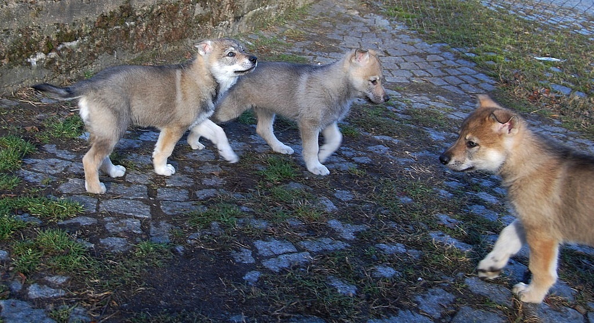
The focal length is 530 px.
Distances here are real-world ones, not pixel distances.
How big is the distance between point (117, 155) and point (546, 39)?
922 cm

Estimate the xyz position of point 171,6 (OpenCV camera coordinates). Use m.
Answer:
(-1.73, -2.16, 7.32)

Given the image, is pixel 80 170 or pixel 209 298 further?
pixel 80 170

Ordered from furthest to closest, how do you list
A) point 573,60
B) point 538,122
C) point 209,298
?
point 573,60, point 538,122, point 209,298

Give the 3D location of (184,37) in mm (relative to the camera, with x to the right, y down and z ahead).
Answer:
(-1652, -1809, 7727)

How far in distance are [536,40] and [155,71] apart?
8595 millimetres

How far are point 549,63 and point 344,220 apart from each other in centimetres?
691

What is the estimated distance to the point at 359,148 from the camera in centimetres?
571

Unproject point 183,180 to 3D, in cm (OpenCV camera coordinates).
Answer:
(-98, 16, 455)

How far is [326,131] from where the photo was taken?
535 centimetres

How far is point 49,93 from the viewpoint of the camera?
382cm

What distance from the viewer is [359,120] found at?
641 cm

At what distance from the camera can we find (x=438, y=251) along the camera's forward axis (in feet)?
13.0

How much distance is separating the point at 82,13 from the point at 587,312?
18.7ft

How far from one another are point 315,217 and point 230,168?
43.3 inches

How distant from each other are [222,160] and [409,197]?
1.78 m

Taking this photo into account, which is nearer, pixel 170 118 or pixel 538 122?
pixel 170 118

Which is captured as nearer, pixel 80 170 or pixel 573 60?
pixel 80 170

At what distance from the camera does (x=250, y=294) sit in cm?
321

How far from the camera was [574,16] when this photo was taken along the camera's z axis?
41.9 ft

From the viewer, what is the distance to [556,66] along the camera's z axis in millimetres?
9242

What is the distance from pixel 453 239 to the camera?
4168 mm

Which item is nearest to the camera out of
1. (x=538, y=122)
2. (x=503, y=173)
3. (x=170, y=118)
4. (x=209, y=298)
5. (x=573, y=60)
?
(x=209, y=298)
